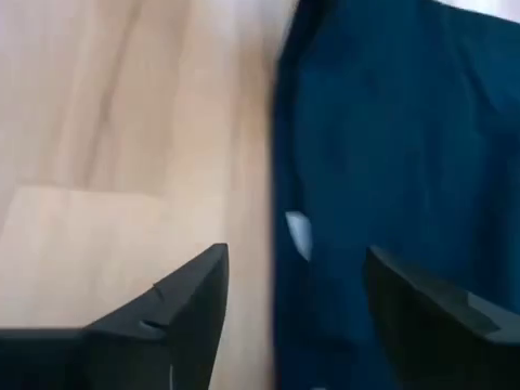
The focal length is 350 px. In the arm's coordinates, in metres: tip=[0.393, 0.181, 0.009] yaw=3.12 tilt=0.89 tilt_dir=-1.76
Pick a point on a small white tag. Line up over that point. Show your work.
Small white tag: at (296, 234)
Where the gripper would land: (288, 271)
Error right in the picture ≈ 0.004 m
Error up in the picture ≈ 0.013 m
Picture right, in the arm's axes = (cos(yaw), sin(yaw)) = (cos(3.12), sin(3.12)) = (-1.000, 0.022)
Picture up, in the arm's axes = (-sin(yaw), cos(yaw)) = (-0.022, -1.000)
Move = error right × picture right + error up × picture up = 0.004 × (-1.000, 0.022) + 0.013 × (-0.022, -1.000) = (-0.004, -0.013) m
New position = tip + move = (0.393, 0.181) + (-0.004, -0.013) = (0.389, 0.168) m
Distance to move = √((-0.004)² + (-0.013)²) = 0.014 m
Already lined up (within 0.02 m)? 0.014 < 0.02, so yes
